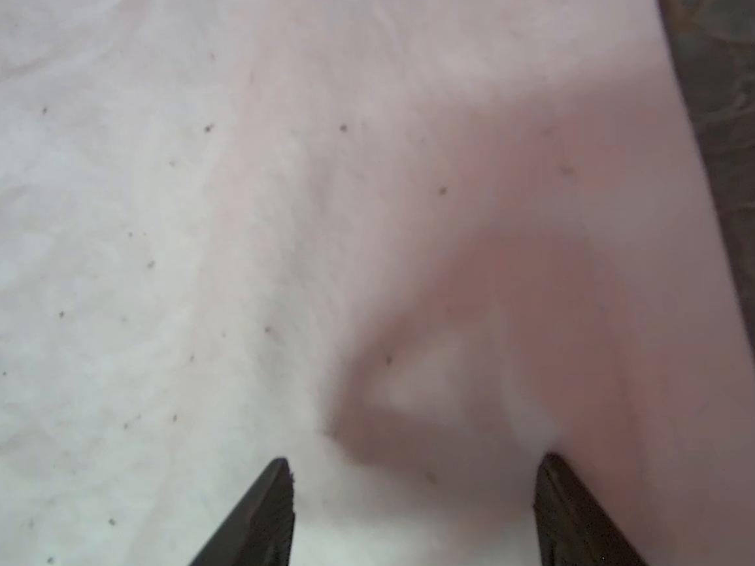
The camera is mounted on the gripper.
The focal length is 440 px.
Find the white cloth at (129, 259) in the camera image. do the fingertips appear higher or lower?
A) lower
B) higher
A

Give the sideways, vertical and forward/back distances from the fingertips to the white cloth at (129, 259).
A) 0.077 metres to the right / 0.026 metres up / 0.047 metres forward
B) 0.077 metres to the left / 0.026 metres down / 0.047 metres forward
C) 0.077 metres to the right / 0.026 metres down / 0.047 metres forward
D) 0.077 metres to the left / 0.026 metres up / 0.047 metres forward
D

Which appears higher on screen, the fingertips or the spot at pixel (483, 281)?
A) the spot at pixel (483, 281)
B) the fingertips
A

